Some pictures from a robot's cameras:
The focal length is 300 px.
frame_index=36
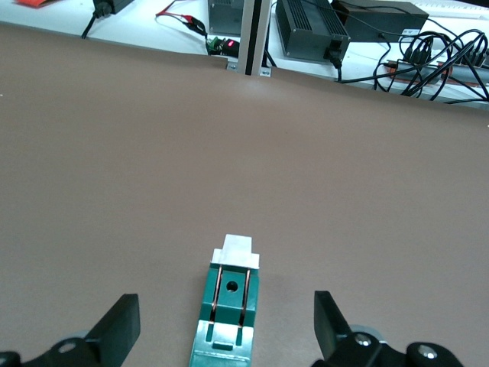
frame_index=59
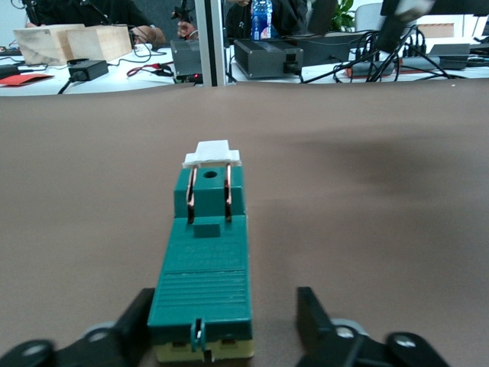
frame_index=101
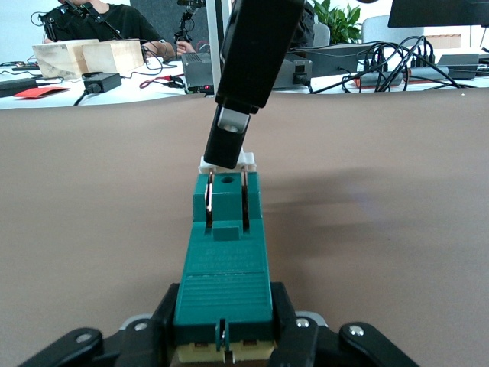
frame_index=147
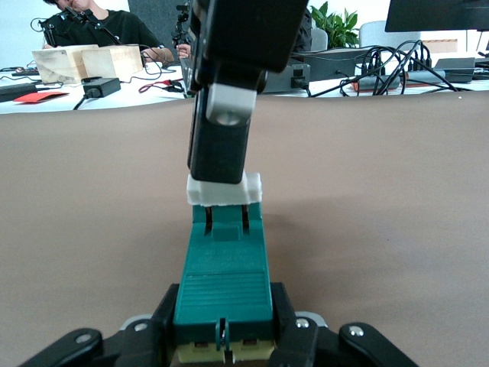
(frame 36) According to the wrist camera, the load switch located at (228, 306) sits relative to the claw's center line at 1 inch down.
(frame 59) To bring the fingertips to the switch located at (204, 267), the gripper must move 0 inches to the left, 1 inch up and 1 inch back.
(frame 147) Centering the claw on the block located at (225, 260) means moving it 0 inches to the left and 1 inch up.
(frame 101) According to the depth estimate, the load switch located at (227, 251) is 6 inches from the camera.
